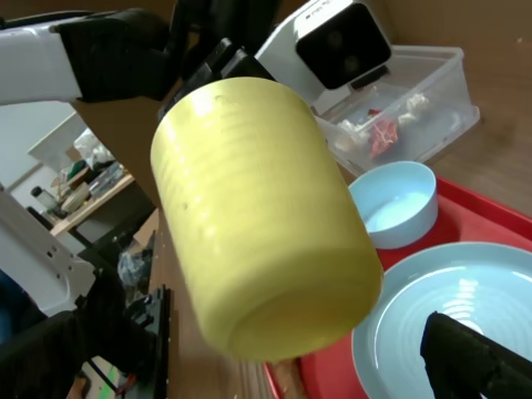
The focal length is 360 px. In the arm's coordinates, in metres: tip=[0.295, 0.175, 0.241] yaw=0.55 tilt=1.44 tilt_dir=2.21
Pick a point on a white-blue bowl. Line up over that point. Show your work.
White-blue bowl: at (395, 205)
Spot straight below the gripper: (251, 329)
Error right in the image ≈ 0.055 m
Error up in the image ≈ 0.325 m
Image right, in the arm's axes = (cos(yaw), sin(yaw)) = (cos(0.55), sin(0.55)) = (0.853, 0.523)
Image up, in the arm's axes = (-sin(yaw), cos(yaw)) = (-0.523, 0.853)
Move = error right × image right + error up × image up = 0.055 × (0.853, 0.523) + 0.325 × (-0.523, 0.853) = (-0.123, 0.306) m
Target = tip + move = (0.295, 0.175) + (-0.123, 0.306) = (0.172, 0.481) m
Length of the move = √((-0.123)² + 0.306²) = 0.330 m
Lined up before the move (within 0.02 m)? 0.330 ≥ 0.02, so no
